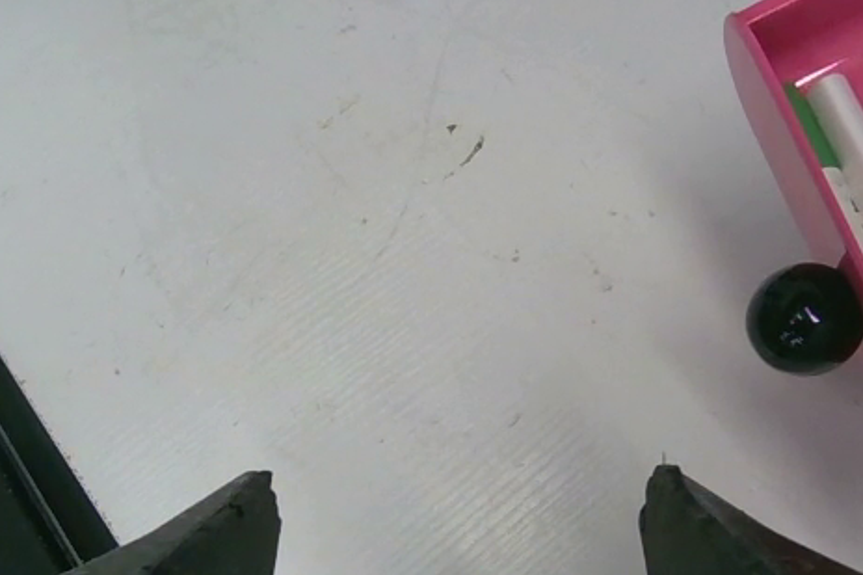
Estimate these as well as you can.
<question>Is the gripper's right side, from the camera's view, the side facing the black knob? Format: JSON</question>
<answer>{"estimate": "yes"}</answer>
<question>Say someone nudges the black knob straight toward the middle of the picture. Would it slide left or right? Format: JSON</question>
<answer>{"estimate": "left"}</answer>
